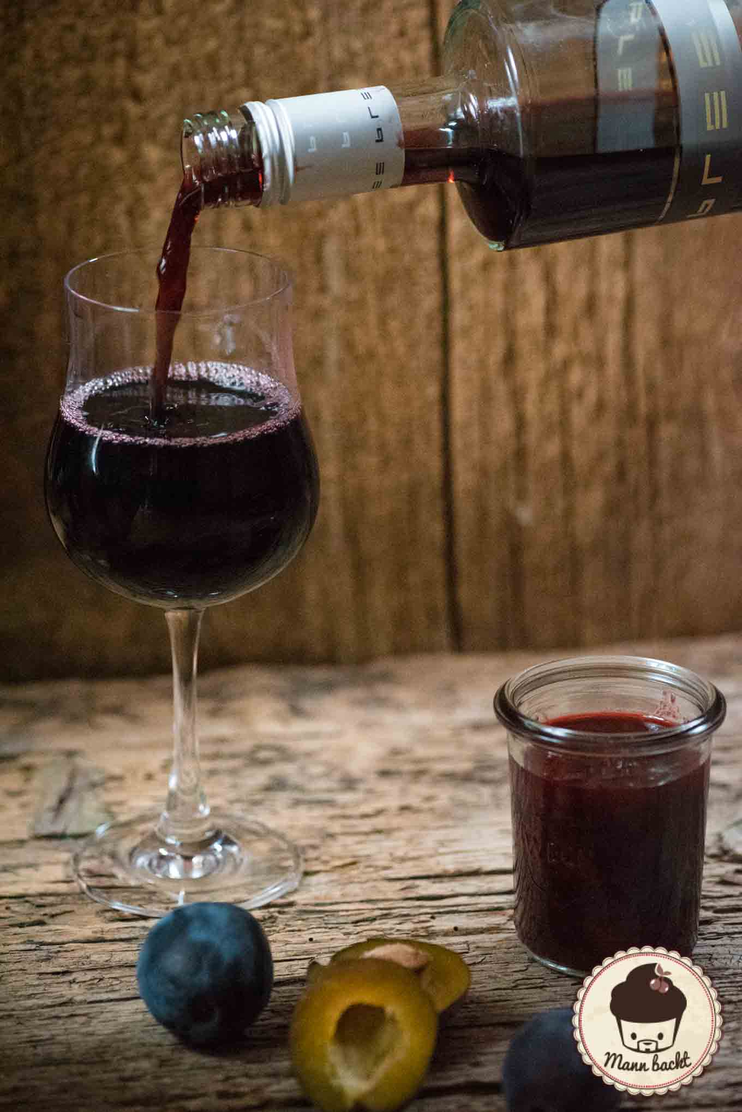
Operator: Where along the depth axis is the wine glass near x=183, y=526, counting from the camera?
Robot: 0.615 m
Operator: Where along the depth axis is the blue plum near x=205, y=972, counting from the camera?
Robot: 0.580 m
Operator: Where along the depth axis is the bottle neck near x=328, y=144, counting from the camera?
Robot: 0.578 m
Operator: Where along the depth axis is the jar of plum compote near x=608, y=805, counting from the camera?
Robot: 0.594 m
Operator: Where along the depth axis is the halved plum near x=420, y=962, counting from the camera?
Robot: 0.584 m
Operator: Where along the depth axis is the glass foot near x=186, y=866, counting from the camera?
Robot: 0.686 m
